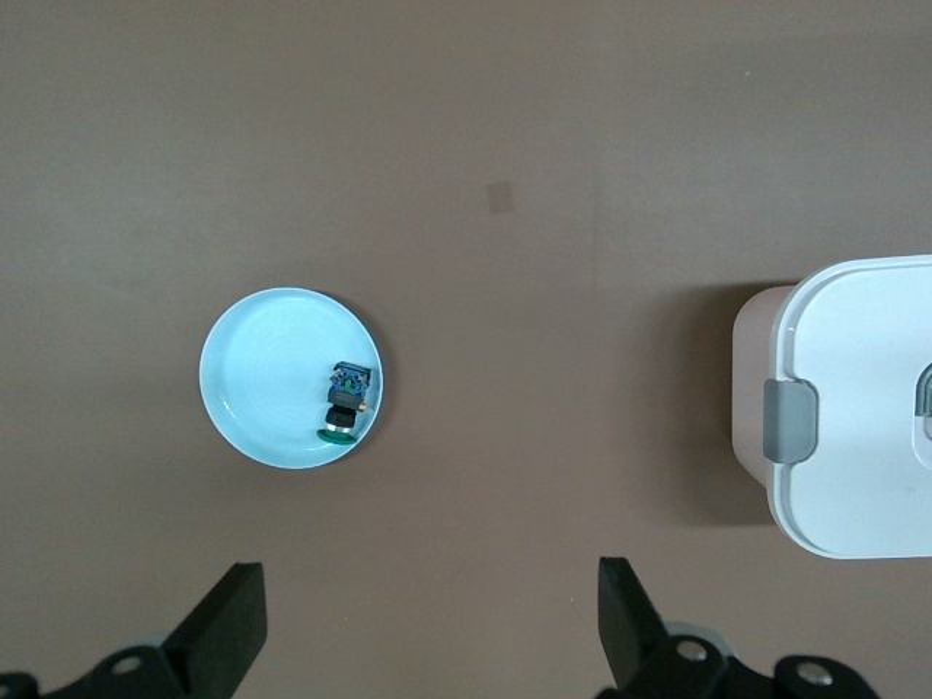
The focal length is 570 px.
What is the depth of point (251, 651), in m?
0.141
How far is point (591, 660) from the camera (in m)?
0.619
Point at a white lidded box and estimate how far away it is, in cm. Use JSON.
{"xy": [858, 409], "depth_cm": 41.8}
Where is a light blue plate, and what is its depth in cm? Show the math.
Location: (262, 379)
Edges: (225, 312), (358, 444)
Size in the image = √((358 - 225)² + (444 - 312)²) = 187 px
Physical size ≈ 18.6 cm
Distance from the camera = focal length · physical size / size in the image = 570 · 18.6 / 187 = 56.7 cm
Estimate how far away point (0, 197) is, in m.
0.559
